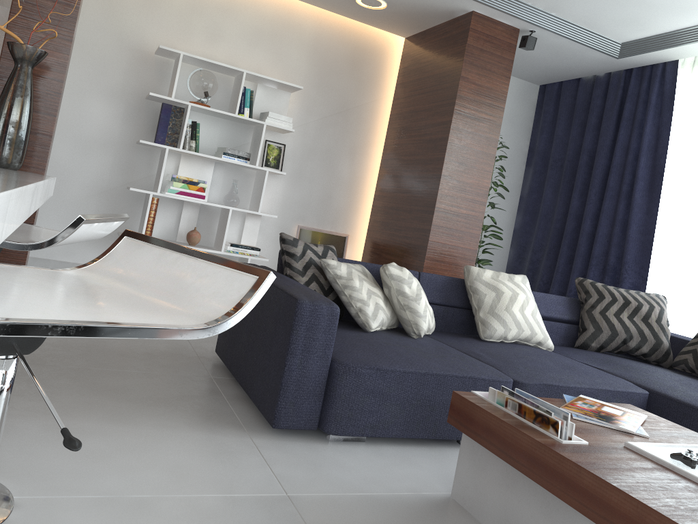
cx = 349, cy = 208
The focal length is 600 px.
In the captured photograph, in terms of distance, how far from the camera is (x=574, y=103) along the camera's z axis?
18.7 ft

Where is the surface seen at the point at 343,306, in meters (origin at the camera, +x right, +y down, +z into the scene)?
(-0.03, 0.49, 3.00)

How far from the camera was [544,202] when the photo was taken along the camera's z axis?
226 inches

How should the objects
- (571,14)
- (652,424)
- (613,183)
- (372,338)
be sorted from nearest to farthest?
(652,424) < (372,338) < (571,14) < (613,183)

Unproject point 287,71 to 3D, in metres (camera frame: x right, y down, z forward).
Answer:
(-0.53, -1.18, 5.18)

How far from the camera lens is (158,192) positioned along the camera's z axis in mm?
4501

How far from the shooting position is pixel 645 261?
4.69 meters

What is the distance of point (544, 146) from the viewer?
593cm

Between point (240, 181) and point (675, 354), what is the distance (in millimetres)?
3411

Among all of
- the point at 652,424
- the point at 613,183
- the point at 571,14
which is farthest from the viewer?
the point at 613,183

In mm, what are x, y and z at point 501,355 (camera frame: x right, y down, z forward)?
(738, 711, 2915)

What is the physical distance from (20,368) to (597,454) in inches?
81.4

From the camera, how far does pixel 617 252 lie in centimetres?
495

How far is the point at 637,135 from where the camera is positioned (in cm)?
498

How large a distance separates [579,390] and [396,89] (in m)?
3.43

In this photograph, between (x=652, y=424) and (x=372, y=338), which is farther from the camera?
(x=372, y=338)

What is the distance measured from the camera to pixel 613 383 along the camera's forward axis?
9.31ft

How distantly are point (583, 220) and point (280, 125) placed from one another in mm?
2739

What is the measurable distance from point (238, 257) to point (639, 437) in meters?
3.76

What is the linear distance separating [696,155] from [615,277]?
1130mm

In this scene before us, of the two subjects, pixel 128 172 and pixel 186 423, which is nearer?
pixel 186 423

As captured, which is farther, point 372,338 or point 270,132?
point 270,132

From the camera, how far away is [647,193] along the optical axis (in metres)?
4.81
